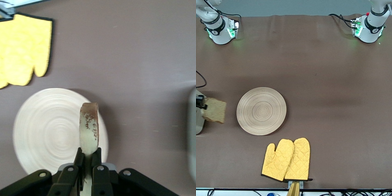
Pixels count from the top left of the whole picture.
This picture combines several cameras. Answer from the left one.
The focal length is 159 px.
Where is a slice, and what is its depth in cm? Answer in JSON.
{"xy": [89, 128], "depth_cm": 14.8}
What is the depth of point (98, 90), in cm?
46.0
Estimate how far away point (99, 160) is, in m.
0.133
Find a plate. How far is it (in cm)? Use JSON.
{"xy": [46, 130], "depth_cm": 48.9}
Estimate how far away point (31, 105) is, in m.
0.472
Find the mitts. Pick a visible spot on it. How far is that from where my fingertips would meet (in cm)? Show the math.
Where the fingertips would meet: pixel (89, 156), depth ≈ 16.4 cm
Mitts: pixel (17, 49), depth ≈ 50.0 cm
Forward = object depth - fingertip depth = 50.0 - 16.4 = 33.6 cm
Right of the fingertips ≈ -25.2 cm
Down from the fingertips ≈ -21.7 cm
Distance = sqrt(forward^2 + right^2 + down^2) = sqrt(33.6^2 + (-25.2)^2 + (-21.7)^2) = 47.3 cm
